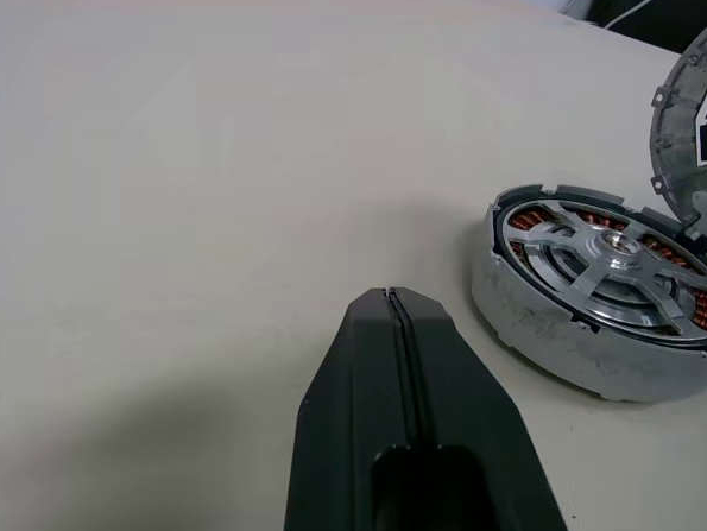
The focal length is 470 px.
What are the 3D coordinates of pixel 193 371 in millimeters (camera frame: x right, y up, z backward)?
(-45, -30, -131)

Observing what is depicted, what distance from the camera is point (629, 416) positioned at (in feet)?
0.488

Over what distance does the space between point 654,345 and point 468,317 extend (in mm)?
58

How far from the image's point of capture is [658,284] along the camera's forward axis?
157 mm

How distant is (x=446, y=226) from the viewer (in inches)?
8.23

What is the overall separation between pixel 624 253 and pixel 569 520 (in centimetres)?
9.3

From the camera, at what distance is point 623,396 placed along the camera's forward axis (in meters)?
0.148

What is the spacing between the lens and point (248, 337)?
0.472 ft

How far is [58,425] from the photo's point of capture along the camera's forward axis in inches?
4.45

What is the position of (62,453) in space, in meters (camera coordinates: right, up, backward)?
(-0.068, -0.044, -0.108)

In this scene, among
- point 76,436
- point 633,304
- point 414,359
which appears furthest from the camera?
point 633,304

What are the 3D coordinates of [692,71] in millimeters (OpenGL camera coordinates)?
(120, 69, -165)

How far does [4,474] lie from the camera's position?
0.103 m

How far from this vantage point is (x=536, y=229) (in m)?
0.176

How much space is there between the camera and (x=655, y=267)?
163 mm

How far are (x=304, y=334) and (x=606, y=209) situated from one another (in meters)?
0.136

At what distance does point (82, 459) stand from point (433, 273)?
0.130 metres

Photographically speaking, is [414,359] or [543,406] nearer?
[414,359]

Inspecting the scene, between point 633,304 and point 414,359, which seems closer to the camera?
point 414,359

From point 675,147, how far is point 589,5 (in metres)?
0.847

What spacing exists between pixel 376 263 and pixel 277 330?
5.3 centimetres

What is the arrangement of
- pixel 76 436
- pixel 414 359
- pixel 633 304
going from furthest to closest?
pixel 633 304 → pixel 76 436 → pixel 414 359

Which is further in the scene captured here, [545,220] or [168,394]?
[545,220]
